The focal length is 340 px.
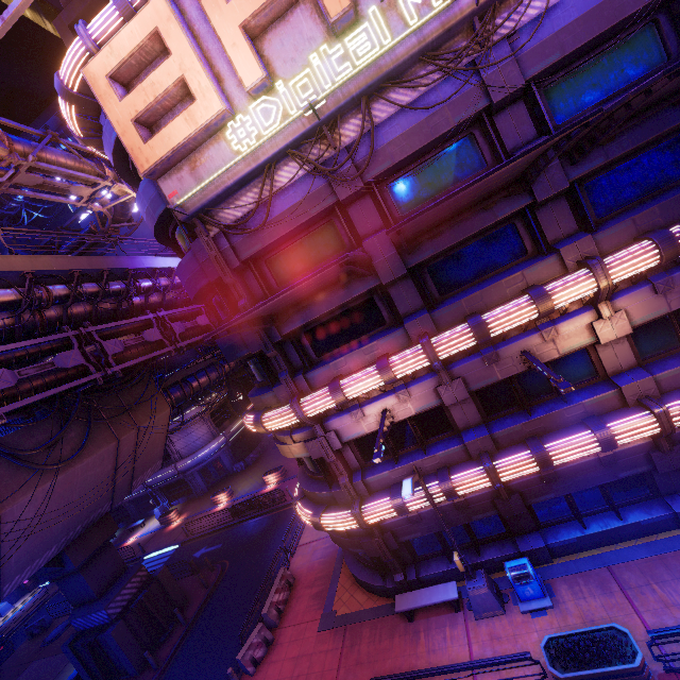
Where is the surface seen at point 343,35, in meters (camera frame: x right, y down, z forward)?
(0.10, -8.08, 9.02)

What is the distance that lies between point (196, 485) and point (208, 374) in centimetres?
1542

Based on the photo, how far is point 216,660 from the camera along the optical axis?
52.4 feet

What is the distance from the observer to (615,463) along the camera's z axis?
11047 millimetres

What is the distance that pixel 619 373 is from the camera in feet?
35.7

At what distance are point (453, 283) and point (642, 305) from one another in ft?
17.6

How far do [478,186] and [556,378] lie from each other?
4.91 m

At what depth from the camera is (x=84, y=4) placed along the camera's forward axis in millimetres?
12570

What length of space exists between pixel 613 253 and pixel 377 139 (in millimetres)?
7560

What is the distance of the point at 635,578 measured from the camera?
10.5m

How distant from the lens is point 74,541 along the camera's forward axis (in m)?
17.8

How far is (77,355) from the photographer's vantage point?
15180 millimetres

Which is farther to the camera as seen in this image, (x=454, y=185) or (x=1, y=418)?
(x=1, y=418)

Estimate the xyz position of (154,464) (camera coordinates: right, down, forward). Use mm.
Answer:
(-12585, 8474, 23078)

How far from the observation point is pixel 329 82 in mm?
9266

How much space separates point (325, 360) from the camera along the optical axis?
1269 centimetres

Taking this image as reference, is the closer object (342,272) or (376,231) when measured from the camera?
(342,272)

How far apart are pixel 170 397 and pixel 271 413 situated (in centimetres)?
1653

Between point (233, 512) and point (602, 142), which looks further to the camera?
point (233, 512)

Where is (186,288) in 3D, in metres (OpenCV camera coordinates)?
(-6.28, -2.11, 13.90)

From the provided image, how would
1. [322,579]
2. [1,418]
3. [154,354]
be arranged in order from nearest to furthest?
1. [1,418]
2. [322,579]
3. [154,354]

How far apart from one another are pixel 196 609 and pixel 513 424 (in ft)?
68.9

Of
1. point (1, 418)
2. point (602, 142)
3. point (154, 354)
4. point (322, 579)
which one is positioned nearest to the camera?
point (602, 142)
